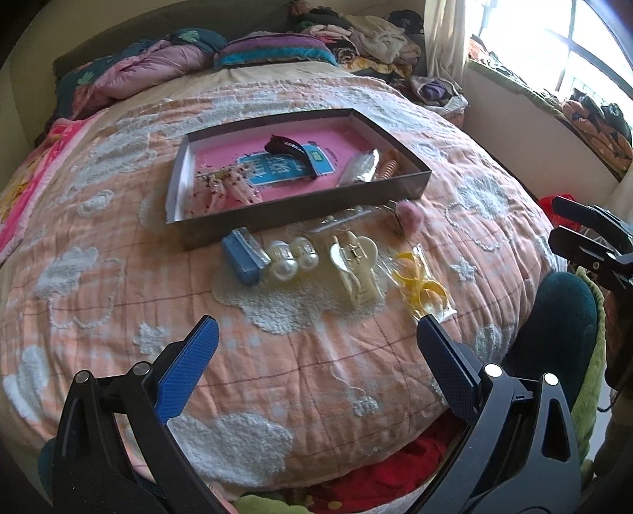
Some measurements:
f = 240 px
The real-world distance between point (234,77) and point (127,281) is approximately 0.908 m.
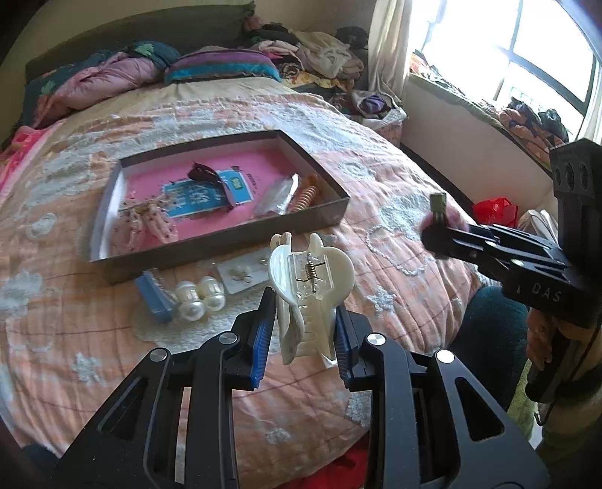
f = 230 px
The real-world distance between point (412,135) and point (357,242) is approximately 1.730 m.
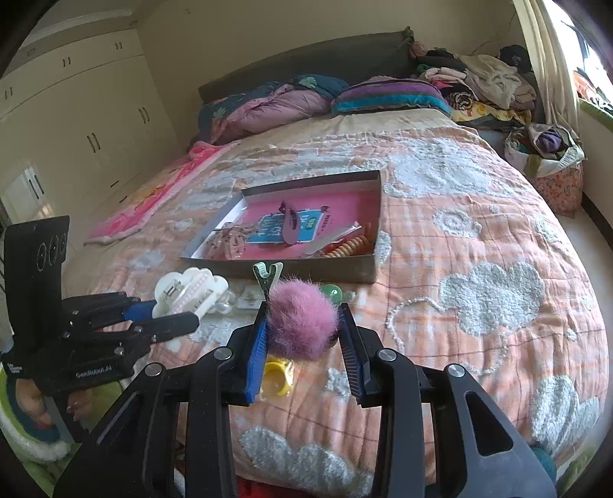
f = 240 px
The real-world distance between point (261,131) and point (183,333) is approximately 1.454 m.
